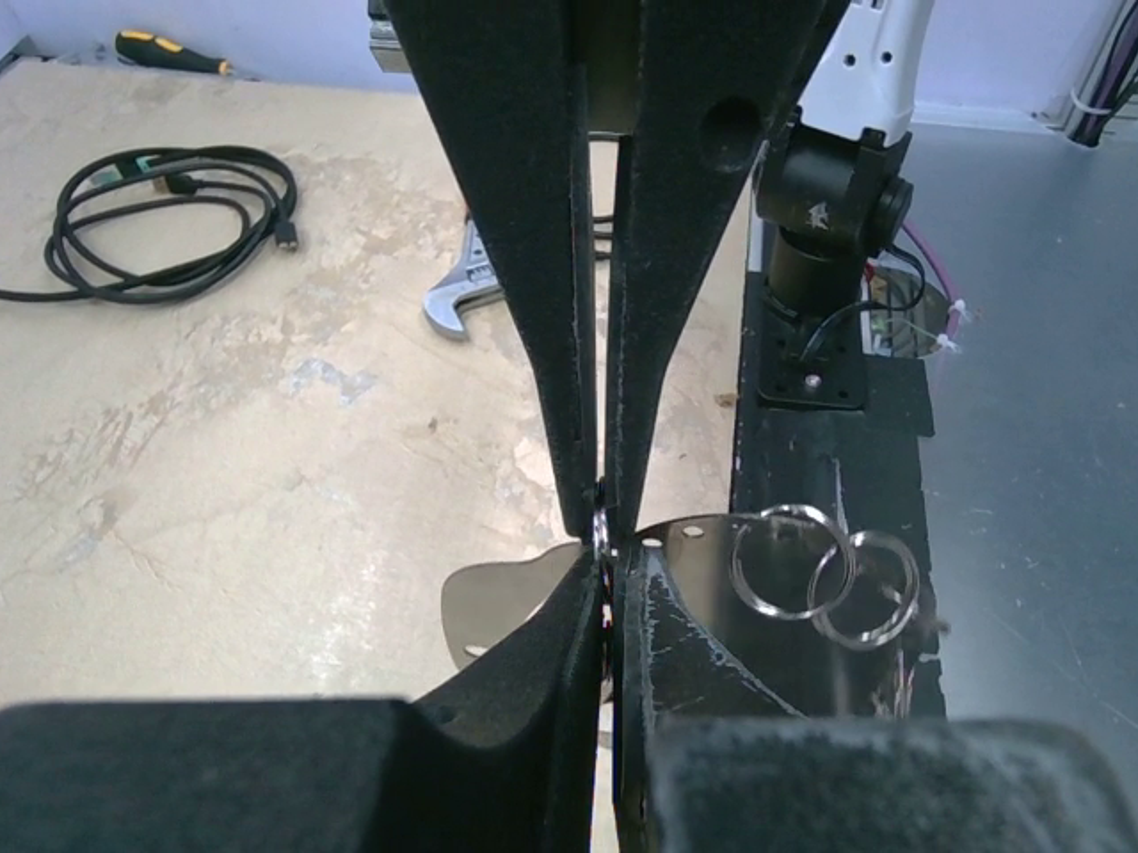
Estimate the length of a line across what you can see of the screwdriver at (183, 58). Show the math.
Real size ≈ 11.3 cm
Opposite edges: (115, 41), (232, 71)
Apparent size = sqrt((232 - 115)^2 + (71 - 41)^2) = 121 px
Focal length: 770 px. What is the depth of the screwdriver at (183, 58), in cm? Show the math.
Depth = focal length * real size / apparent size = 770 * 11.3 / 121 = 71.9 cm
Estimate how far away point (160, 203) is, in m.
0.599
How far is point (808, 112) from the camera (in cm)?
41.5
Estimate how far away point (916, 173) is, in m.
0.649
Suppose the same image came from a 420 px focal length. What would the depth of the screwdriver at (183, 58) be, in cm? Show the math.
Depth = focal length * real size / apparent size = 420 * 11.3 / 121 = 39.2 cm
